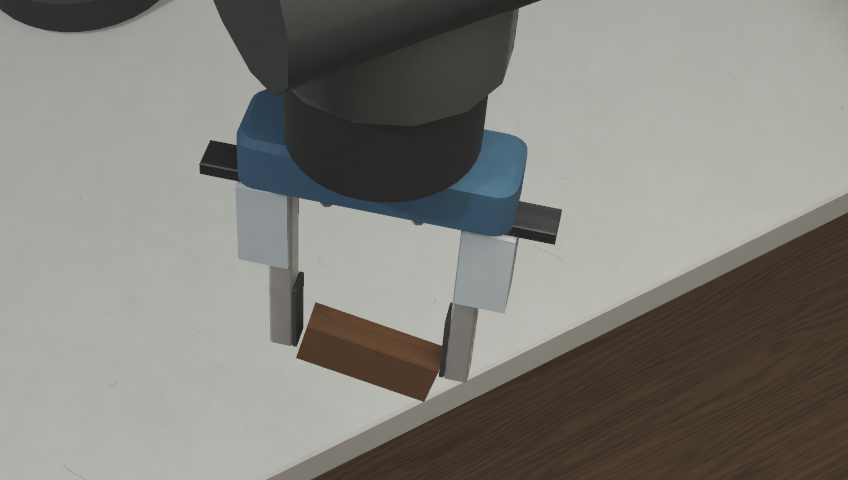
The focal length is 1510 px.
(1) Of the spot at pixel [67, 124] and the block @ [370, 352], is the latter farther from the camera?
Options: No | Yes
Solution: No
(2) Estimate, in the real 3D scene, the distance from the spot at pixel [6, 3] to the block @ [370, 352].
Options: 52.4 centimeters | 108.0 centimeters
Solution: 52.4 centimeters
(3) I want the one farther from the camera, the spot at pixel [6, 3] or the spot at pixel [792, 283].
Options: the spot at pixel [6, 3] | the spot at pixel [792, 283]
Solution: the spot at pixel [792, 283]
